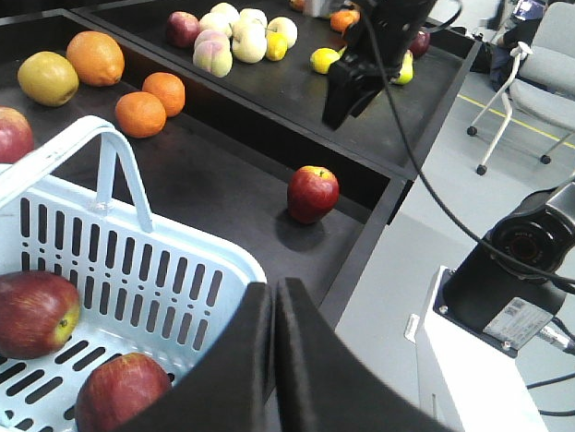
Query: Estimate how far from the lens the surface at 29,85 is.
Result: 0.683m.
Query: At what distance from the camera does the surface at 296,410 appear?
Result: 0.069m.
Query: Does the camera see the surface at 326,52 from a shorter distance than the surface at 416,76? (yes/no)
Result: Yes.
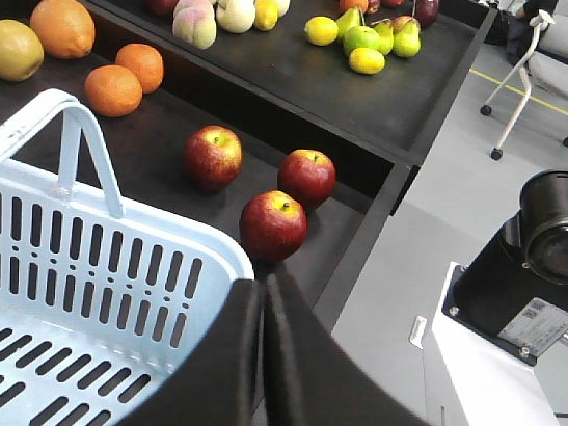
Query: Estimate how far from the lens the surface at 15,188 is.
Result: 0.394m.
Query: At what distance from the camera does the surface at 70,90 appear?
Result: 0.750m.
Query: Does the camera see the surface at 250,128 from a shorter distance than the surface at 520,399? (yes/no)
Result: No.
